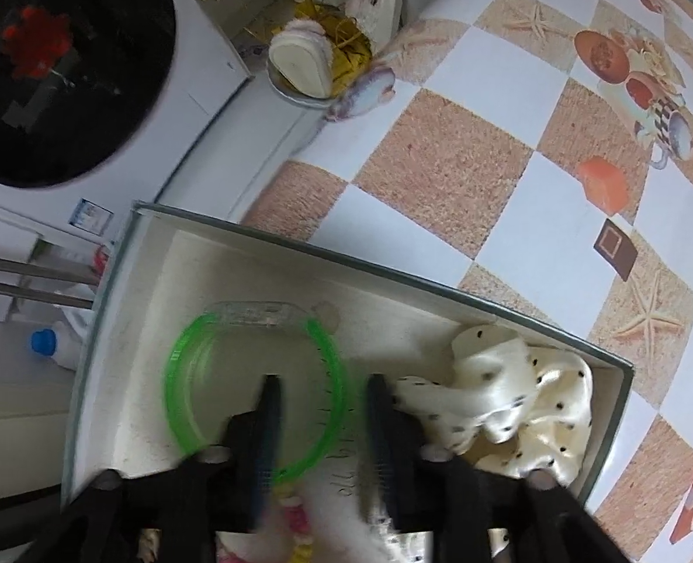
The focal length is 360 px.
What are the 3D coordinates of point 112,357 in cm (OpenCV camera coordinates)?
(-11.2, 3.6, 14.4)

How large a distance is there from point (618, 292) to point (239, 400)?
0.589 feet

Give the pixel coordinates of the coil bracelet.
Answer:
(297, 541)

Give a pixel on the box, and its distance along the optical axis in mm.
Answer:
(388, 277), 116 mm

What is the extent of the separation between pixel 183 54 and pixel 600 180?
0.809m

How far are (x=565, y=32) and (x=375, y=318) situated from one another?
0.220 metres

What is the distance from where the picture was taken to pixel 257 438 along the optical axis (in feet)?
0.265

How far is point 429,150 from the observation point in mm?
156

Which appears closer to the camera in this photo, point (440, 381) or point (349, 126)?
point (440, 381)

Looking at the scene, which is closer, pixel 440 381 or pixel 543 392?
pixel 543 392

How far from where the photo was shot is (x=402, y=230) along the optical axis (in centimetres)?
15.1

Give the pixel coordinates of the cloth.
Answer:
(507, 132)

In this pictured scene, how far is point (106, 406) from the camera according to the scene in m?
0.146

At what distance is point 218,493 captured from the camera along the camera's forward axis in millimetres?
66

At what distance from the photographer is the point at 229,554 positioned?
129mm

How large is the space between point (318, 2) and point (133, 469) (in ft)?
3.496

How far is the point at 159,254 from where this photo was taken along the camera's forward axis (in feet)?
0.522

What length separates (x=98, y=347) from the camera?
0.134 metres

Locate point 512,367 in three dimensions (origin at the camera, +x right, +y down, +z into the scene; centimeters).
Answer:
(4.7, 2.4, 9.2)
